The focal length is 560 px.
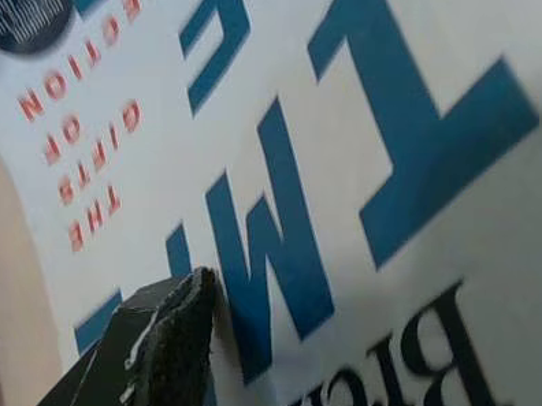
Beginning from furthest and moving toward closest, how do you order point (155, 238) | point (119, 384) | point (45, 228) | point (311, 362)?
1. point (45, 228)
2. point (155, 238)
3. point (311, 362)
4. point (119, 384)

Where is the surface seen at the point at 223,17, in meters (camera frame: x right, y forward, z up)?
(-0.011, 0.124, 0.041)

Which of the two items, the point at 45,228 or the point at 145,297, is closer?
the point at 145,297

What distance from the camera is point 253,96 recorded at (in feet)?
0.376

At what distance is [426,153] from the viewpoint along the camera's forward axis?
0.078m

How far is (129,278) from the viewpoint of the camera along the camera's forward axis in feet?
0.432

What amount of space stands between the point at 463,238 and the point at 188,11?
0.091 m

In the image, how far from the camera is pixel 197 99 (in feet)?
0.418

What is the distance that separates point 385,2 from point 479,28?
1.9cm

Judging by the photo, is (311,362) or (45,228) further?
(45,228)

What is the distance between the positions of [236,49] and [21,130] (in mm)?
78

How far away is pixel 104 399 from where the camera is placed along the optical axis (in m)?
0.066

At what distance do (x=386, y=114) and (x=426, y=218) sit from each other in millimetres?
20

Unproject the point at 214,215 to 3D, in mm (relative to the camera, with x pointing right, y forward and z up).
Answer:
(-12, 112, -3)

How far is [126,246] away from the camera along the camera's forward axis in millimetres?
133

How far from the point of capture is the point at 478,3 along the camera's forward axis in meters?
0.076

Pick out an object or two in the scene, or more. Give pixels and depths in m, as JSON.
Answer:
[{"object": "cover", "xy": [386, 174], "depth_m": 0.082}]

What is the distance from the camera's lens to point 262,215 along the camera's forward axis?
0.333 feet
